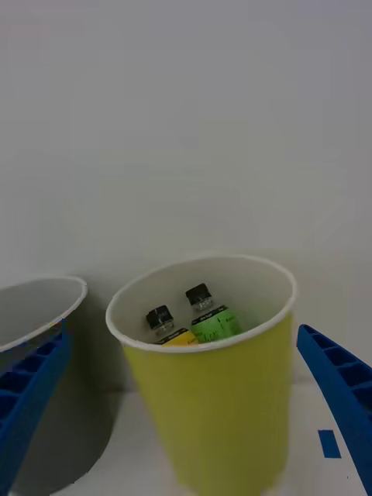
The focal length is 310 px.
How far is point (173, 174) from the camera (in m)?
0.394
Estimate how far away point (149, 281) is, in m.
0.416
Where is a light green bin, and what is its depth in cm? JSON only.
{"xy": [218, 396], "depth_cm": 27.3}
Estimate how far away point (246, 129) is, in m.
0.367
